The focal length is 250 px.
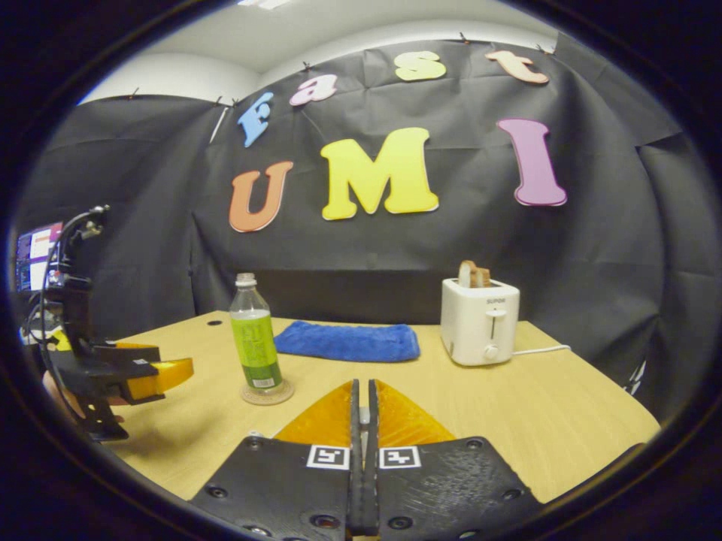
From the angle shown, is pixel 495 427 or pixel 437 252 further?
pixel 437 252

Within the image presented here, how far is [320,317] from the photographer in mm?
756

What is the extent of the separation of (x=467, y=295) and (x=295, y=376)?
34.7cm

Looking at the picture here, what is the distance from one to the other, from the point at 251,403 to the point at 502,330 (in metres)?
0.438

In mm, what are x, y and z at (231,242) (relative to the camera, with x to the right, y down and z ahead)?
(-536, -135, 882)

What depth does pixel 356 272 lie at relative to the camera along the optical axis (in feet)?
2.290

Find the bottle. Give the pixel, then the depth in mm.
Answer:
(255, 341), 290 mm

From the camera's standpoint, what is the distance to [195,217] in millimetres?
933

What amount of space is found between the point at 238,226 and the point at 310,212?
358mm

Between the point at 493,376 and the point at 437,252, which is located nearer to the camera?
the point at 493,376

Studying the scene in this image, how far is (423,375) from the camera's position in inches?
14.92

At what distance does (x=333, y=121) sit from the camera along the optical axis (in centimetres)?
73.5

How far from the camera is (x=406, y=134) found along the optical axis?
62.7 centimetres

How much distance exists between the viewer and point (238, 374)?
14.56 inches

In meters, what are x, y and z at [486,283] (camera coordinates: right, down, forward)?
(0.257, 0.029, 0.441)

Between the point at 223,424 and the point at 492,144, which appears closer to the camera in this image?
the point at 223,424

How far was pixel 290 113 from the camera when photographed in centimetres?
81.5

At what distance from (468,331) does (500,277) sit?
27.4cm
